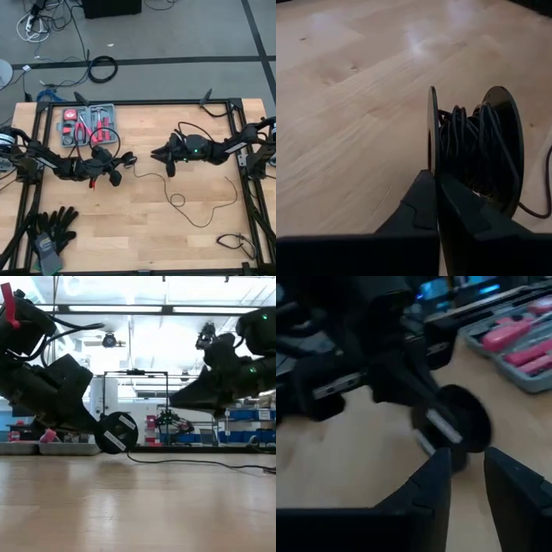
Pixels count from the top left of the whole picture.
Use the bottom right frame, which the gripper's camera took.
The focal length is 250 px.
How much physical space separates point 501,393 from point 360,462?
0.622 ft

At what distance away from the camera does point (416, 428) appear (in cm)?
22.7

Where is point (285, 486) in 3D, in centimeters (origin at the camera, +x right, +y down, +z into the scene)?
(-14.9, 8.5, 31.0)

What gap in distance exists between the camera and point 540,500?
0.058 m

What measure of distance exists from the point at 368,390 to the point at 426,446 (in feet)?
0.847

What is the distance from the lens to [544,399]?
0.870ft

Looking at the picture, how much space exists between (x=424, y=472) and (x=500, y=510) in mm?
29

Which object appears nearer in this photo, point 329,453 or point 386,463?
point 386,463

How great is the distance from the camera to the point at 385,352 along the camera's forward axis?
0.794ft

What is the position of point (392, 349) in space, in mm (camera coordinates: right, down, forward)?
(-20, -61, 244)

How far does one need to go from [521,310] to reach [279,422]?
48.8 centimetres

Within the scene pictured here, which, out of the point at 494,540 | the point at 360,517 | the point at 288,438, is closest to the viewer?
the point at 360,517

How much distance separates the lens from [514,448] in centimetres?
22.6

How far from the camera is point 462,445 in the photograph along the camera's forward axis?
0.190 m

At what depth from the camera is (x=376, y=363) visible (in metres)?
0.234

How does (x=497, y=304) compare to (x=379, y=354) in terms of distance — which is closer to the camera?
(x=379, y=354)

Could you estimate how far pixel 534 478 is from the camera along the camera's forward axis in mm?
70

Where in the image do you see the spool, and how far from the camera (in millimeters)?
(461, 425), 195 millimeters
